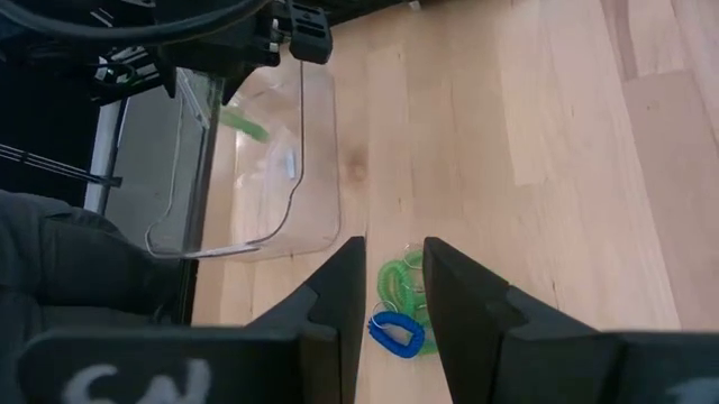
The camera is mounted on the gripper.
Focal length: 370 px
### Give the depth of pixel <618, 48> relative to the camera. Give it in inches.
12.7 in

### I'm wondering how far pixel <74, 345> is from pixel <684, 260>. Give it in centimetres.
34.7 cm

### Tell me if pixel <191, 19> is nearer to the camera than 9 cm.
no

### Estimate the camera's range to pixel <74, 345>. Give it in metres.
0.034 m

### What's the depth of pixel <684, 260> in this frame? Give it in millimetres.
261 mm

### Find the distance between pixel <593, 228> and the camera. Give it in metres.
0.290 m

